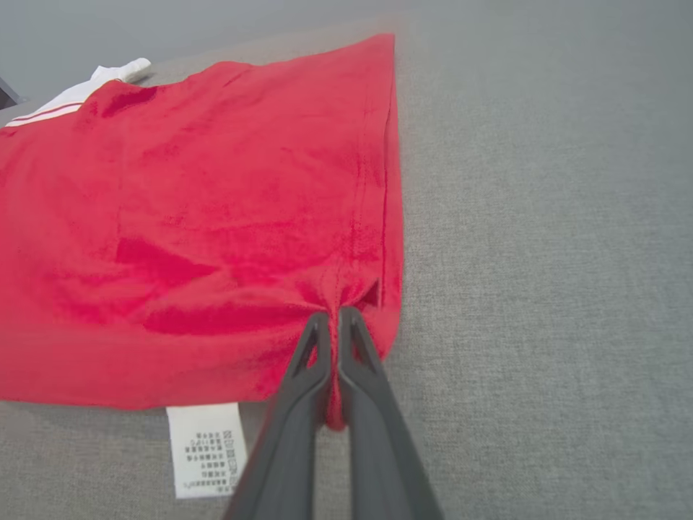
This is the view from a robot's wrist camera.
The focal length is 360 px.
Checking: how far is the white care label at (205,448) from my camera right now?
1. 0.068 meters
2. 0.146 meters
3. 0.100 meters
2
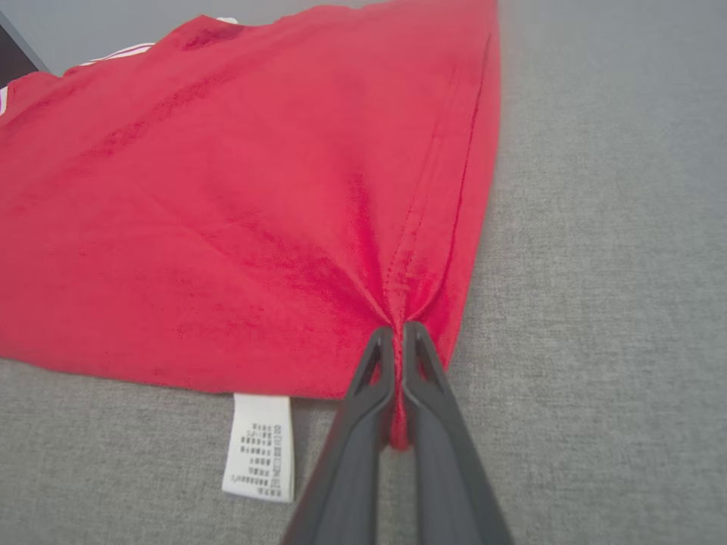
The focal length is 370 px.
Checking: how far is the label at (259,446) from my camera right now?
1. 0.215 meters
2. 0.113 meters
2
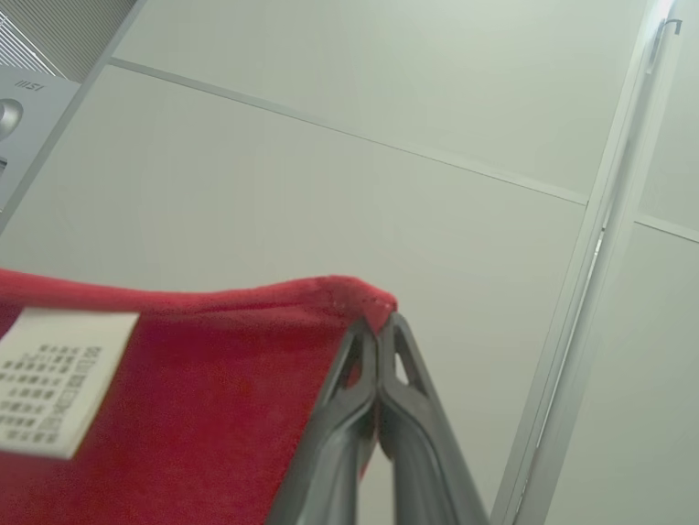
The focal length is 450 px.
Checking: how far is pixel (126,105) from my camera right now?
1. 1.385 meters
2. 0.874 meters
2
